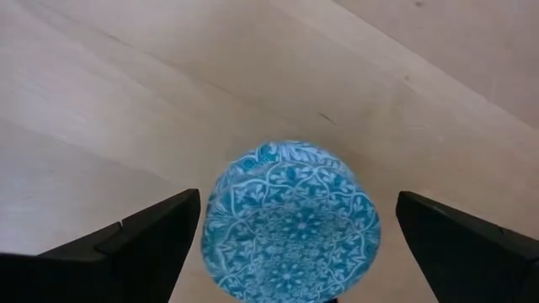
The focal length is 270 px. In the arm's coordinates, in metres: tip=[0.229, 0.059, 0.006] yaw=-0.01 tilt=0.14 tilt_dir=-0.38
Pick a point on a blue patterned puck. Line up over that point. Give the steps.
Blue patterned puck: at (290, 223)
Going straight down, the gripper lands at: (297, 202)
Error right in the picture ~ -0.007 m
Error up in the picture ~ 0.006 m (measured in the arm's xy plane; from this camera angle, the point appears below the landing spot)
Picture right, in the arm's axes = (cos(yaw), sin(yaw)) = (cos(-0.01), sin(-0.01)) = (1.000, -0.010)
Picture up, in the arm's axes = (-sin(yaw), cos(yaw)) = (0.010, 1.000)
Move = error right * picture right + error up * picture up = -0.007 * (1.000, -0.010) + 0.006 * (0.010, 1.000) = (-0.007, 0.006) m
Target = tip + move = (0.229, 0.059) + (-0.007, 0.006) = (0.222, 0.065) m
Distance to move = sqrt((-0.007)**2 + 0.006**2) = 0.009 m
Lined up already (within 0.02 m)? 0.009 < 0.02, so yes
